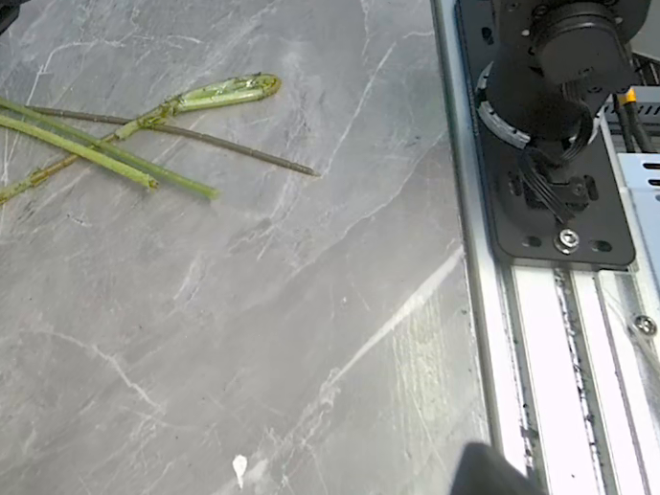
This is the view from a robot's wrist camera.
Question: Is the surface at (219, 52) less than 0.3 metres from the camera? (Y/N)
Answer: N

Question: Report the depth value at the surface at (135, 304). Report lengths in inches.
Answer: 15.2 inches

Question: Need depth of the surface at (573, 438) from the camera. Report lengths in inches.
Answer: 15.3 inches

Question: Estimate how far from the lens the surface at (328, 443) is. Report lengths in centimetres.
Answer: 37.1 centimetres

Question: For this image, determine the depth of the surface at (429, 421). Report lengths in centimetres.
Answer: 38.2 centimetres

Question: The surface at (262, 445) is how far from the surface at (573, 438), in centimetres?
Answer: 15.2 centimetres

